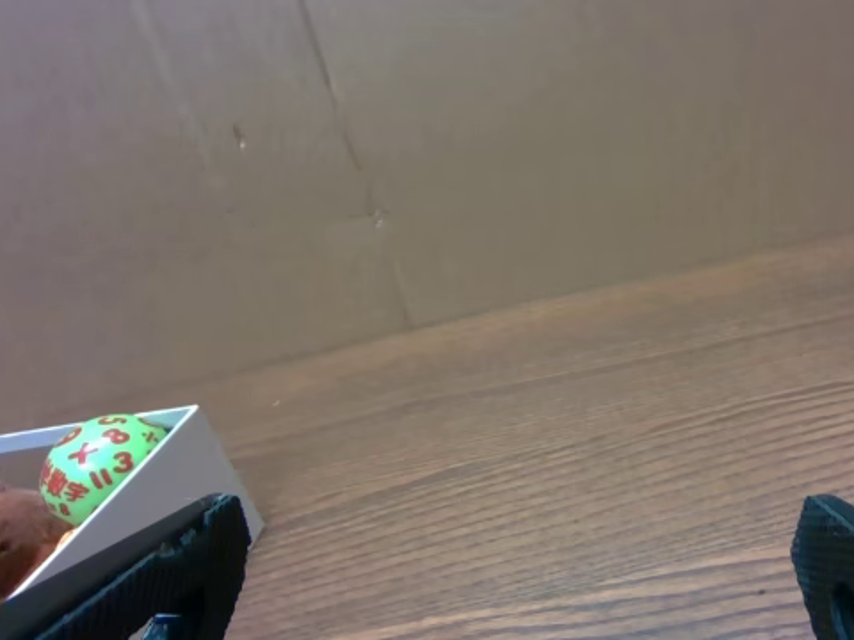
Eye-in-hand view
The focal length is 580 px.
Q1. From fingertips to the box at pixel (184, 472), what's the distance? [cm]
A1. Around 31.4 centimetres.

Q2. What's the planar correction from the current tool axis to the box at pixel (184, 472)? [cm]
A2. 19.4 centimetres left; 15.1 centimetres down.

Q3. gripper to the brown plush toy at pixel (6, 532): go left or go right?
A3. Left.

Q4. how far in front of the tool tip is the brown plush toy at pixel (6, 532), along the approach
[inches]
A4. Around 6.4 inches.

